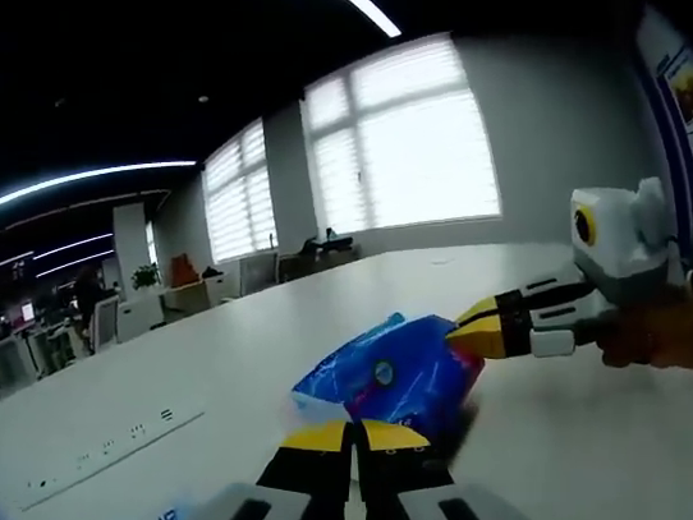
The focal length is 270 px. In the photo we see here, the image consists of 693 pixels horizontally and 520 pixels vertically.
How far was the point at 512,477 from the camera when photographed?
9.6cm

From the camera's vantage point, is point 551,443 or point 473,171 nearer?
point 551,443

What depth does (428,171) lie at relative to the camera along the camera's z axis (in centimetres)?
206.5

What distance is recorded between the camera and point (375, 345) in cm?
17.1

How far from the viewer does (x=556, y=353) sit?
5.23 inches

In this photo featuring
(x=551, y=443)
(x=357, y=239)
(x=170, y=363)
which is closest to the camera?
(x=551, y=443)

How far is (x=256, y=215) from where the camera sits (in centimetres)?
330.6

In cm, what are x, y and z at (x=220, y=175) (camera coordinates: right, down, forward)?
(-192.7, -133.9, 371.1)

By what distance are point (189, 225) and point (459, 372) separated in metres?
5.060

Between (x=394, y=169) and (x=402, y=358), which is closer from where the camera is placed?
(x=402, y=358)

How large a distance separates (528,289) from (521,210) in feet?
6.134

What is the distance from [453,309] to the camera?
16.66 inches

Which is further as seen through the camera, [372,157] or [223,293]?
[223,293]

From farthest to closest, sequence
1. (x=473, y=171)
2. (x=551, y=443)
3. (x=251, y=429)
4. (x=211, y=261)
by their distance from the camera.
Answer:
(x=211, y=261)
(x=473, y=171)
(x=251, y=429)
(x=551, y=443)

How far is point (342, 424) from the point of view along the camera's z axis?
0.096 meters

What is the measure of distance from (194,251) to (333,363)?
4.868 meters

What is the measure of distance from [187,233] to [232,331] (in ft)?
15.494

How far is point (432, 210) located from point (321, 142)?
136.0cm

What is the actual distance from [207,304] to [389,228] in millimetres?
2084

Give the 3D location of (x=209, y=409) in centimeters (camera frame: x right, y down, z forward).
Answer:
(-15.1, 15.3, 23.0)

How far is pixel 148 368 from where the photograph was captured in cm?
36.1

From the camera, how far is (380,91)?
2185mm

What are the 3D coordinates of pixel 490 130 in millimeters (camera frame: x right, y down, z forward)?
(1059, -1023, 1682)
